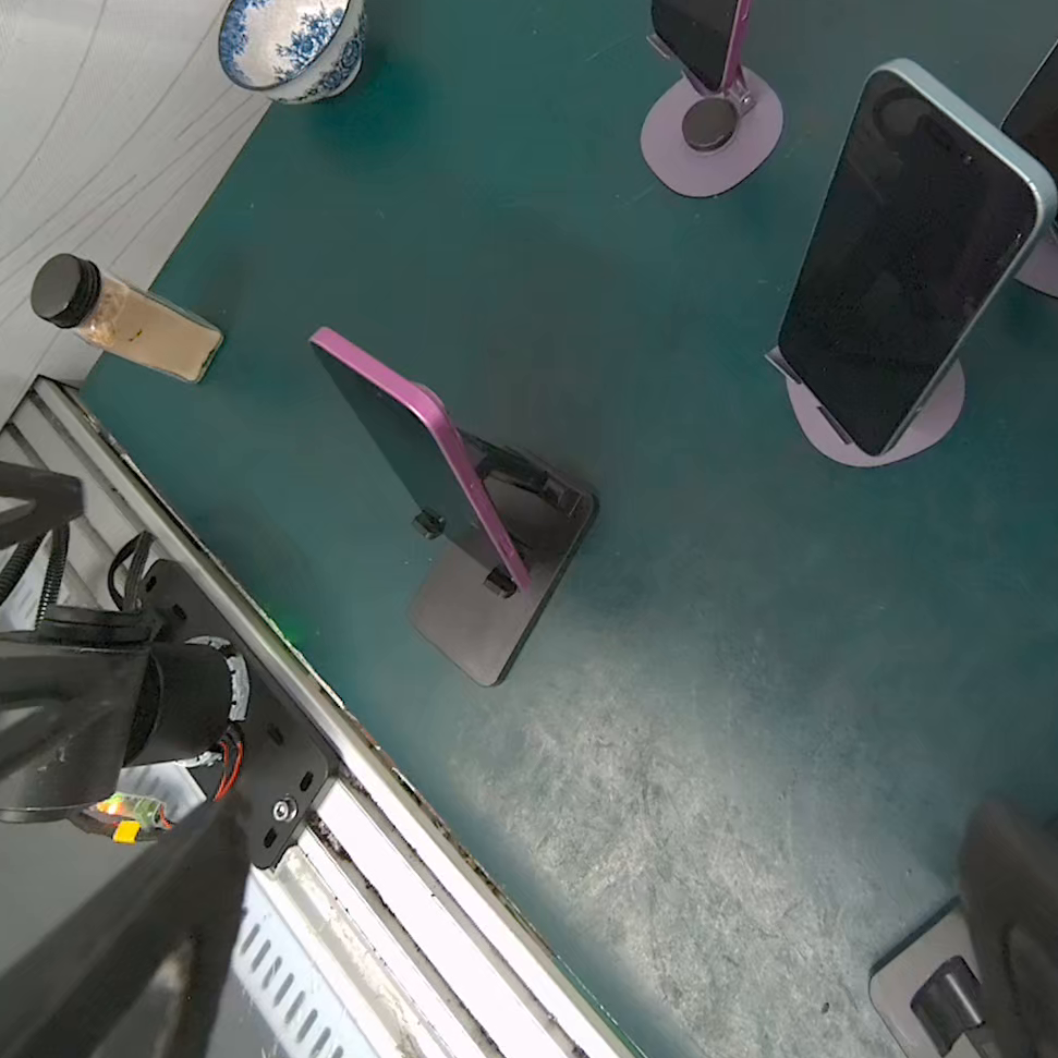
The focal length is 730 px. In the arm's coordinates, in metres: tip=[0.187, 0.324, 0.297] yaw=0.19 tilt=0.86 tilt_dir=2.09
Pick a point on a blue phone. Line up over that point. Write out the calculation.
Blue phone: at (901, 268)
Spot straight below the gripper: (804, 747)
Gap right in the image ≈ 0.057 m
Gap up in the image ≈ 0.154 m
Image right, in the arm's axes = (cos(yaw), sin(yaw)) = (cos(0.19), sin(0.19)) = (0.982, 0.189)
Image up, in the arm's axes = (-sin(yaw), cos(yaw)) = (-0.189, 0.982)
Move = gap right × image right + gap up × image up = 0.057 × (0.982, 0.189) + 0.154 × (-0.189, 0.982) = (0.027, 0.162) m
New position = tip + move = (0.187, 0.324) + (0.027, 0.162) = (0.214, 0.486) m
Distance to move = √(0.027² + 0.162²) = 0.164 m
Already lined up (within 0.02 m)? 0.164 ≥ 0.02, so no
